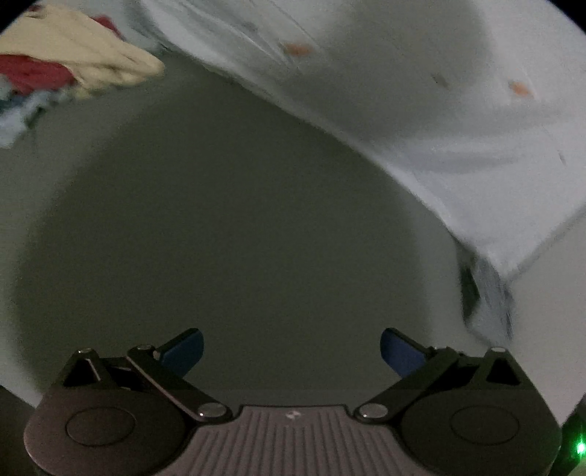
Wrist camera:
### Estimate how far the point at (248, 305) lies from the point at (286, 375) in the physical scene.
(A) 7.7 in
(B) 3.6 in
B

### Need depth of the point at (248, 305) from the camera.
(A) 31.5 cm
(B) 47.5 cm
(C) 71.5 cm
A

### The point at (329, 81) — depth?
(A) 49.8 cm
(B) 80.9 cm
A

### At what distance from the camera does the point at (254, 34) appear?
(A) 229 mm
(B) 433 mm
B

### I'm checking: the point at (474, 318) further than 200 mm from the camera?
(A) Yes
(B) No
A

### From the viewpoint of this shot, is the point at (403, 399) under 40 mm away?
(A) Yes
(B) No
B

